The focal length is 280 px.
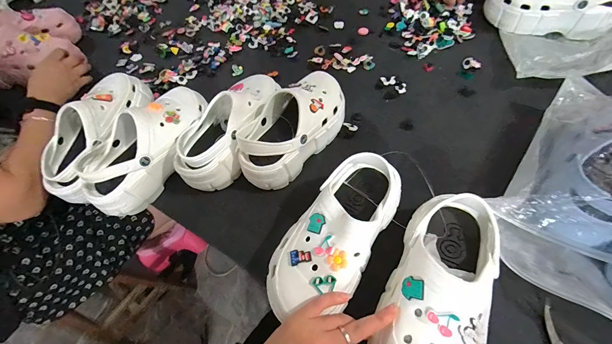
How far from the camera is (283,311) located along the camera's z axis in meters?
0.309

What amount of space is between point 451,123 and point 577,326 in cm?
34.6

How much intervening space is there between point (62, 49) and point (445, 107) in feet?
2.759

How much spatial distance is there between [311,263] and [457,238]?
188 mm

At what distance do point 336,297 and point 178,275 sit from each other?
3.506ft

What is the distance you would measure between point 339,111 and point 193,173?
27.1 centimetres

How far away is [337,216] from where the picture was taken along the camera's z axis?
33.7 centimetres

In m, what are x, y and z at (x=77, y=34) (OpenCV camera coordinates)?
(-0.668, -0.403, 0.805)

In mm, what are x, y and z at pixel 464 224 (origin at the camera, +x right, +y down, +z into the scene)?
(207, 68, 359)

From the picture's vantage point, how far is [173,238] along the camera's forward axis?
1.096m

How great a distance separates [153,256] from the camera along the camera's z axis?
109.1 centimetres

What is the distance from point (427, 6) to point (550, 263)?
0.637m

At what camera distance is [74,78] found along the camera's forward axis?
62.6 centimetres

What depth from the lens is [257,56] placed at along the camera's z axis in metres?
0.690

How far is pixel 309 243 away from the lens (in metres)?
0.340

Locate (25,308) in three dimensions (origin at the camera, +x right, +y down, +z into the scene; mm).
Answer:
(-609, 297, 598)

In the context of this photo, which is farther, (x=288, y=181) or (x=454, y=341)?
(x=288, y=181)

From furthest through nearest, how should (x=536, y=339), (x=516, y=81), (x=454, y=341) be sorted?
(x=516, y=81) → (x=536, y=339) → (x=454, y=341)

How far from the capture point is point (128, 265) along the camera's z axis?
105.5 centimetres

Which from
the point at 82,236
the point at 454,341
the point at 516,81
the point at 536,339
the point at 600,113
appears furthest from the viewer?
the point at 82,236

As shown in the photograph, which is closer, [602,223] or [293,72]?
[602,223]

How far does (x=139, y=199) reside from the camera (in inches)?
17.91

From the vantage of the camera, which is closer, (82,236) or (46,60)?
(46,60)
